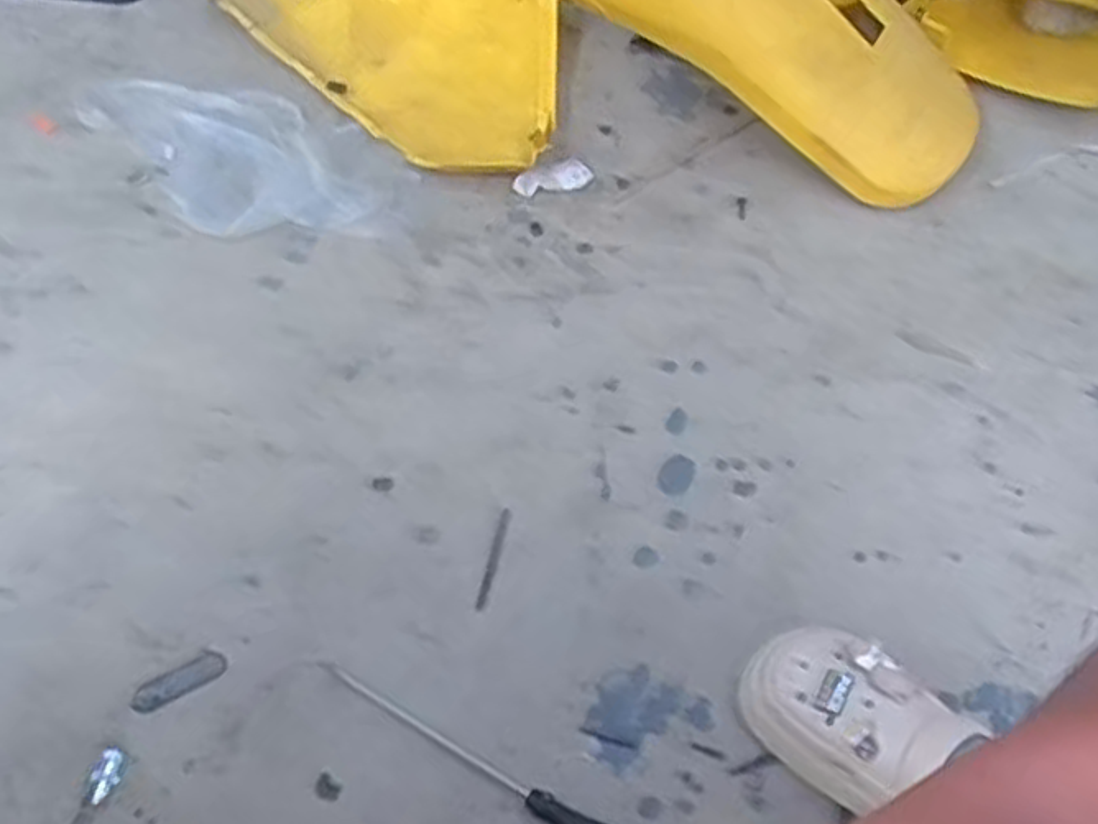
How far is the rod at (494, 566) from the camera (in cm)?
91.1
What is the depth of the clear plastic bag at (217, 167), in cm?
115.6
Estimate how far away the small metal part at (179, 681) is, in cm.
82.8
